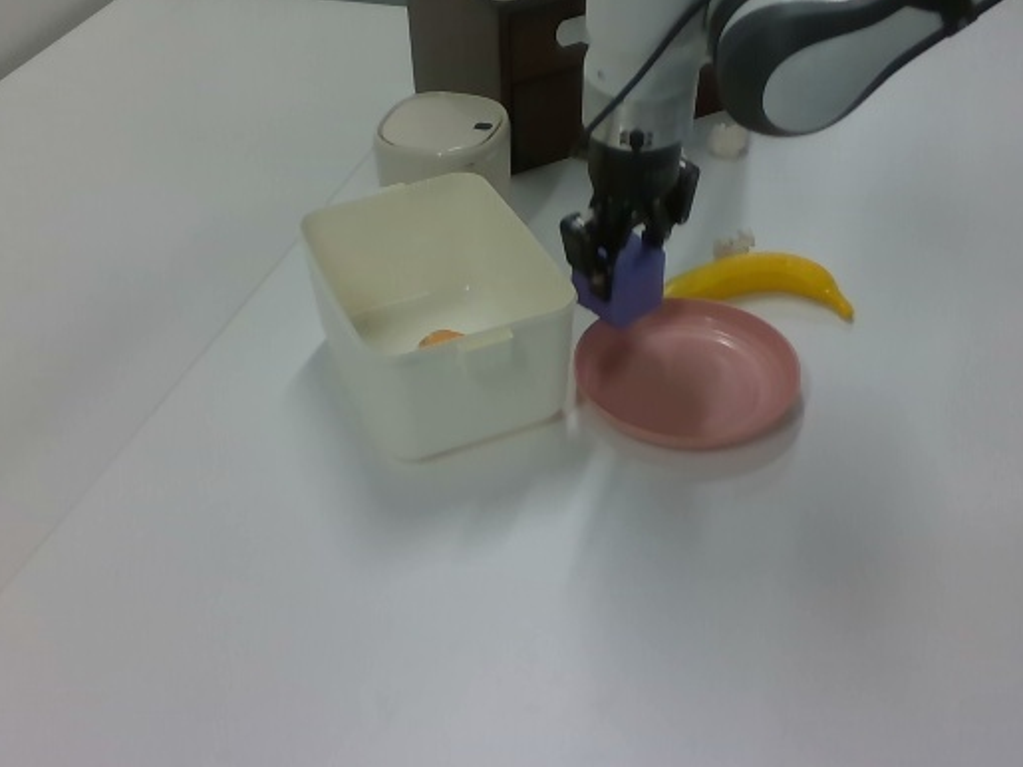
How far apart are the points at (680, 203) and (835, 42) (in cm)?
28.8
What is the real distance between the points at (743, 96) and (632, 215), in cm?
20.2
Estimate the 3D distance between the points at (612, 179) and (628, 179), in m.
0.013
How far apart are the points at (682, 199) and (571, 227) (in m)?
0.121
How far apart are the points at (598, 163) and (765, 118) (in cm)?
18.1
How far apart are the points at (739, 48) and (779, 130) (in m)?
0.063
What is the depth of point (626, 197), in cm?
96.8
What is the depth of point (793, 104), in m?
0.796
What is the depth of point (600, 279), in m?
1.043
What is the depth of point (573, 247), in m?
1.003
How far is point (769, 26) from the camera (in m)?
0.791
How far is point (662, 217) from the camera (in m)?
1.030
